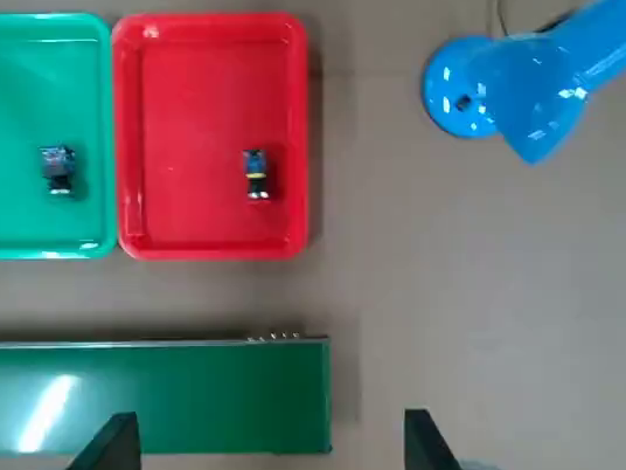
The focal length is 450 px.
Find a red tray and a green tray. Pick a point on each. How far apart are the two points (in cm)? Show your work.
Red tray: at (211, 85), depth ~ 63.6 cm
Green tray: at (20, 83), depth ~ 63.9 cm
Gap in the image plane ~ 27.4 cm
Depth gap = 63.9 - 63.6 = 0.3 cm
Straight-line distance = sqrt(gap in the image plane**2 + depth gap**2) = sqrt(27.4**2 + 0.3**2) = 27.4 cm
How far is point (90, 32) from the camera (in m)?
0.616
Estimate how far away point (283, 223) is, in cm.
64.8
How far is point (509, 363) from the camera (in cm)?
66.3
